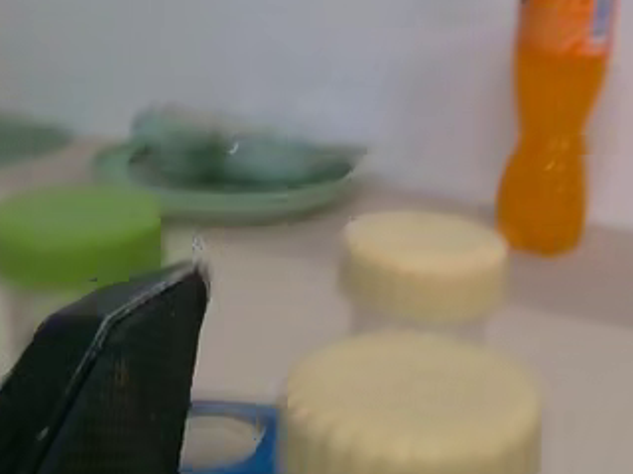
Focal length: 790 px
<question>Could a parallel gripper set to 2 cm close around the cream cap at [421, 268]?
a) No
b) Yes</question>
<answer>a) No</answer>
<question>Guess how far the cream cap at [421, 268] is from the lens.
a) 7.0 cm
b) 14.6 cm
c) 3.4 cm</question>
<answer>b) 14.6 cm</answer>
